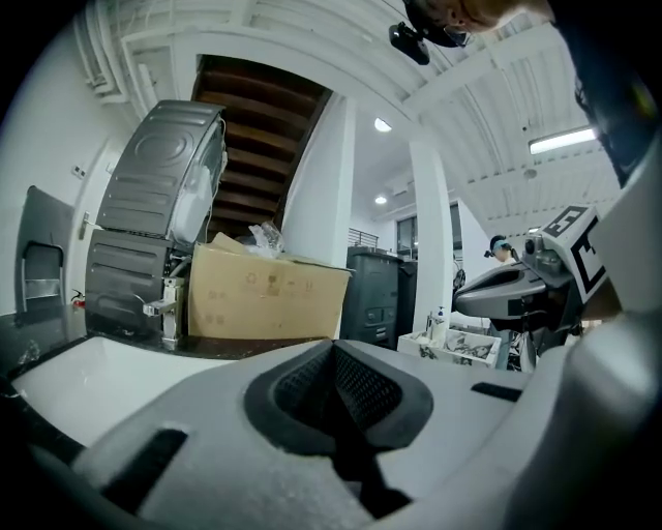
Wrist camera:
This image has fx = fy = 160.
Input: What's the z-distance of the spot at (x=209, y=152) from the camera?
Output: Depth: 668 millimetres.
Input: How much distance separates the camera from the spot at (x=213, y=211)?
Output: Estimated at 1760 millimetres.
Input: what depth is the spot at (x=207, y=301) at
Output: Depth: 378 millimetres.
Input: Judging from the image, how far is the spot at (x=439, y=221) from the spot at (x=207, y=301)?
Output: Estimated: 1530 millimetres.
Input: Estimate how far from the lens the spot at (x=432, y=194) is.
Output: About 1180 millimetres.
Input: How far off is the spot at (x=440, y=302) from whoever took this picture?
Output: Roughly 1017 millimetres.
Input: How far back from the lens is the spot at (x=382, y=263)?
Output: It's 1138 millimetres away.
